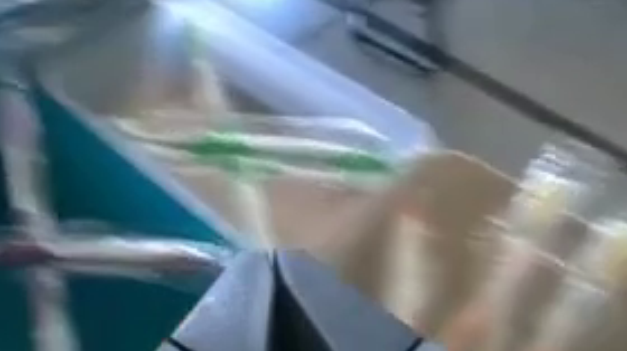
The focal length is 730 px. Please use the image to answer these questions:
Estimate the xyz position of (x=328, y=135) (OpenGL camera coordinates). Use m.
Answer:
(0.007, 0.023, -0.421)

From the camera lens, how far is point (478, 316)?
311mm

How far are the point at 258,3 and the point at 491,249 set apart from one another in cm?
193.1

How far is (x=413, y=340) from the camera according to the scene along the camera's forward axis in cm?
7.7

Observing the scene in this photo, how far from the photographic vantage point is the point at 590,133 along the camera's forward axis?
6.324ft

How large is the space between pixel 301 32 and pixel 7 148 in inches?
70.40

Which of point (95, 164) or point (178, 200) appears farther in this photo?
point (95, 164)

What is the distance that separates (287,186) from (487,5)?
205.6cm

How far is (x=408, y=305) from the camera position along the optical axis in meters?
0.313

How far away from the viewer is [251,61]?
0.439 metres

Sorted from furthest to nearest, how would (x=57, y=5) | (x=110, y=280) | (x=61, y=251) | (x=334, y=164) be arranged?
(x=57, y=5) > (x=334, y=164) > (x=110, y=280) > (x=61, y=251)

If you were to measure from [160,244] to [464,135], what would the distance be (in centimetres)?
160.9

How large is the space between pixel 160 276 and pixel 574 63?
2.043m

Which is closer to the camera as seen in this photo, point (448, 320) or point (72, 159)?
point (448, 320)

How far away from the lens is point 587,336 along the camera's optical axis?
11.87 inches

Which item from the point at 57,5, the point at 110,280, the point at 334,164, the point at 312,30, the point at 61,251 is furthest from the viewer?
the point at 312,30

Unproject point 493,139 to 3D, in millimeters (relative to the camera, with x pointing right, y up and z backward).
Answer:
(432, 90, -1851)

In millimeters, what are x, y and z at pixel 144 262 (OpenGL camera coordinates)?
(-72, -37, -301)

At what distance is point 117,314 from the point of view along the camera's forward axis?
33.7cm

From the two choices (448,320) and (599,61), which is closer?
(448,320)

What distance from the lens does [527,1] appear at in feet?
7.773

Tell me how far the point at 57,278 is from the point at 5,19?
0.186 m

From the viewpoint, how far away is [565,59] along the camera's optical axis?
7.093ft
